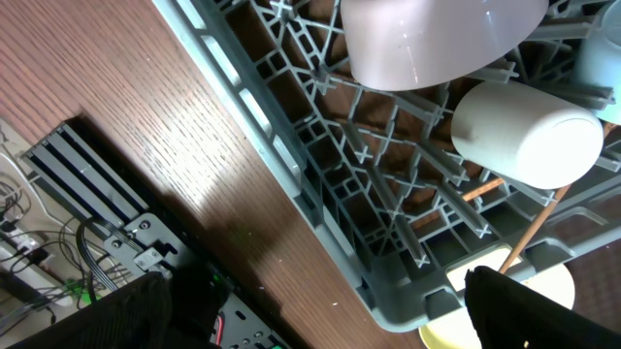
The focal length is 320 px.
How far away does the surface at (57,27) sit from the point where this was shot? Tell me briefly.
The range from the camera to the surface at (57,27) is 10.3 in.
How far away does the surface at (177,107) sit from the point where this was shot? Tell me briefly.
The range from the camera to the surface at (177,107) is 11.5 in.
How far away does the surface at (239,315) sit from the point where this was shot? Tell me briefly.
The range from the camera to the surface at (239,315) is 14.1 in.
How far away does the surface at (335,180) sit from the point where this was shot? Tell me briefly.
The range from the camera to the surface at (335,180) is 12.2 in.
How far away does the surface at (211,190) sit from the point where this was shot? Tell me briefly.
The range from the camera to the surface at (211,190) is 12.8 in.
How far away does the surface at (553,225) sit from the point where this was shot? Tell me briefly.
The range from the camera to the surface at (553,225) is 10.8 in.
